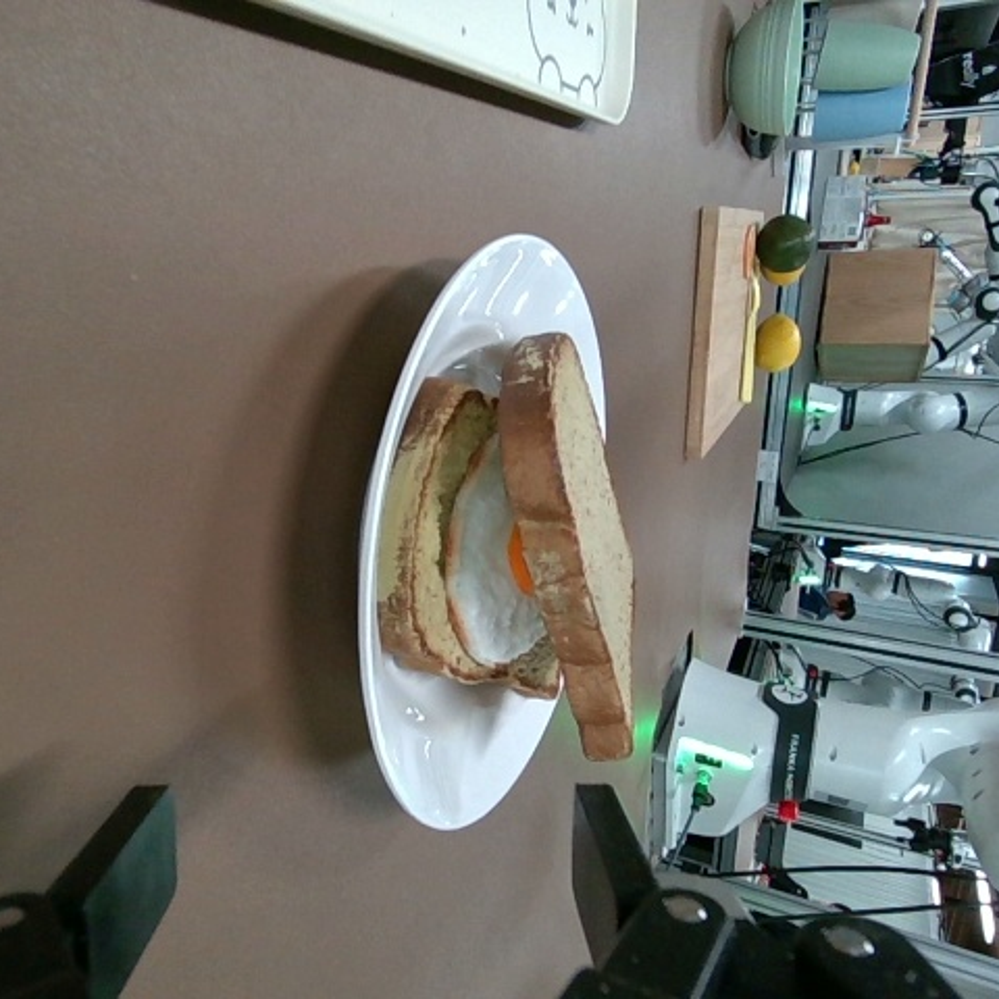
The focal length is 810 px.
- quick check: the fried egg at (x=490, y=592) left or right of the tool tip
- Right
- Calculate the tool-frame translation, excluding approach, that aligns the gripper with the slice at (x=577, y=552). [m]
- Right: 0.059 m / up: 0.040 m
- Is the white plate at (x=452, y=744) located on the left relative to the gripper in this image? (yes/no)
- No
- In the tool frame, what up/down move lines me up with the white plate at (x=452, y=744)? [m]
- Down: 0.043 m
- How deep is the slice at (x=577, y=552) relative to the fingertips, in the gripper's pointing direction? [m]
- 0.100 m
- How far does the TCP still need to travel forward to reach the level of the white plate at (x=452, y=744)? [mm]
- 148 mm
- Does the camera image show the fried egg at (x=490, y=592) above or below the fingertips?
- Above
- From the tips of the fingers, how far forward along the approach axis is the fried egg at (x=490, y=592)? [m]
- 0.135 m
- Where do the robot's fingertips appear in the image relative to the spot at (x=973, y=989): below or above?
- Above
